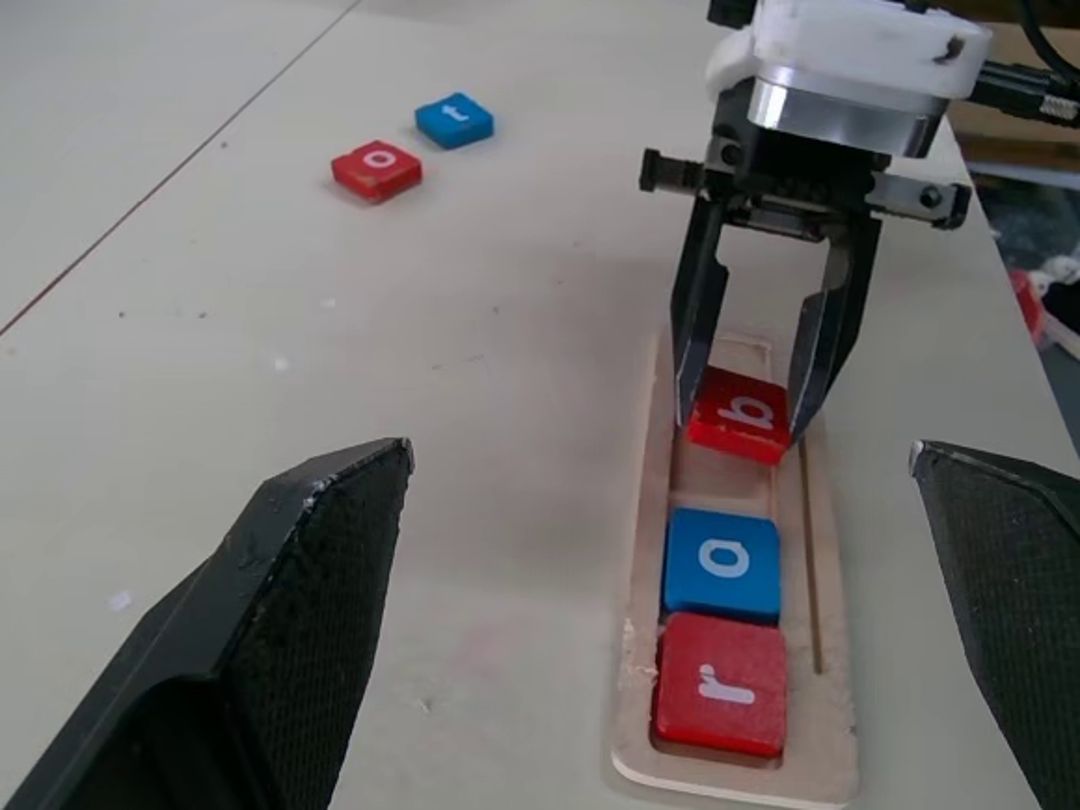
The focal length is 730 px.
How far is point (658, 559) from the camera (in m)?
0.203
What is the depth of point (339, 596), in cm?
7.5
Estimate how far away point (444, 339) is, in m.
0.261
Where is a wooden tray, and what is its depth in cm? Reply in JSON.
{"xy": [812, 777], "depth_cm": 16.8}
